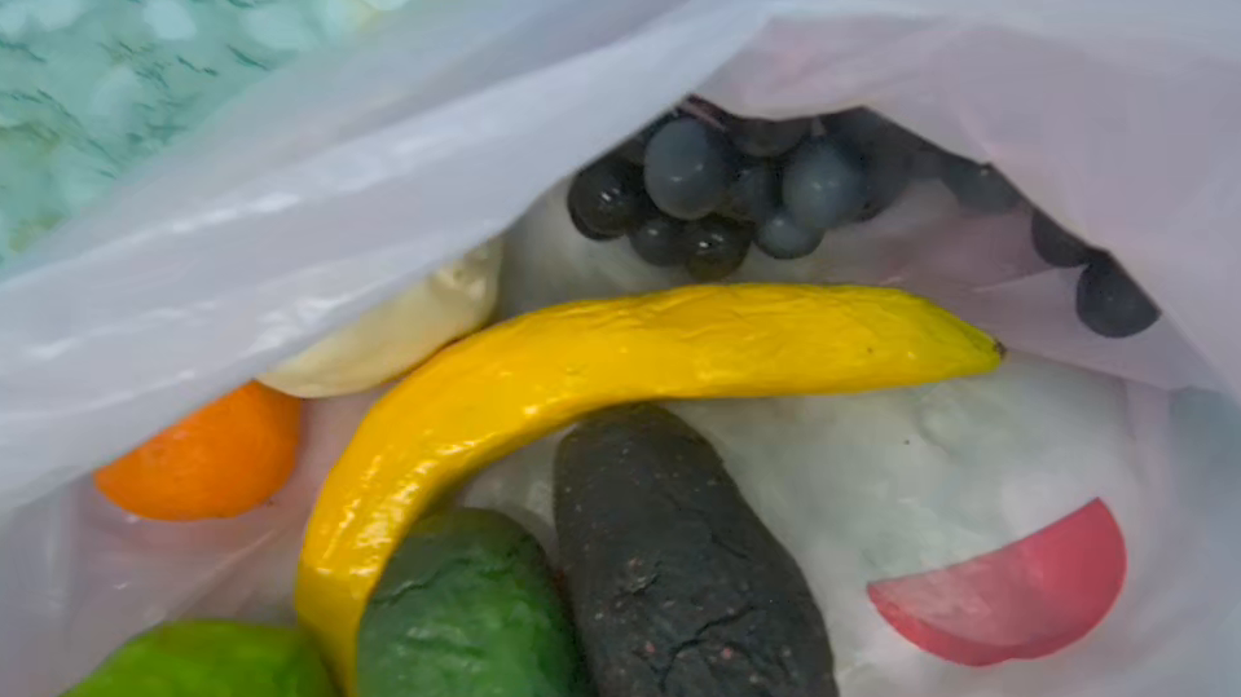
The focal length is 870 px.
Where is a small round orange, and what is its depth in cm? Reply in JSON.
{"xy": [214, 467], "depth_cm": 21.8}
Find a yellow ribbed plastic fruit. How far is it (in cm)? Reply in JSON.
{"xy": [696, 343], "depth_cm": 20.6}
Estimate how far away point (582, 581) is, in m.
0.194
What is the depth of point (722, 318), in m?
0.206
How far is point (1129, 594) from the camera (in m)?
0.214
